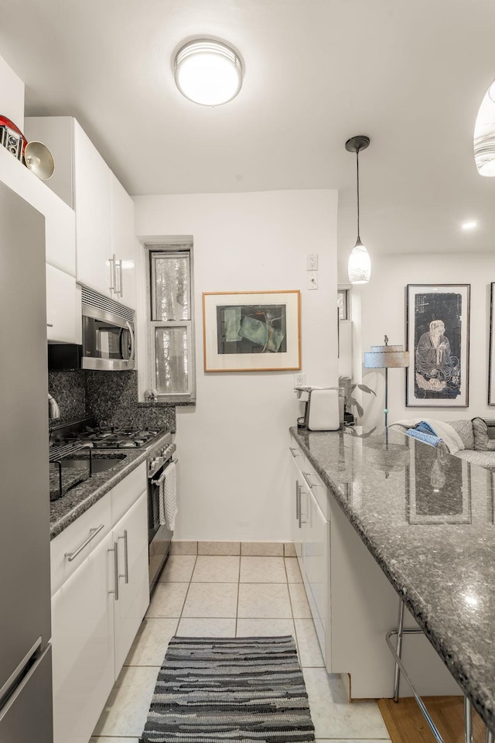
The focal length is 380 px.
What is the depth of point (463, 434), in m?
4.164
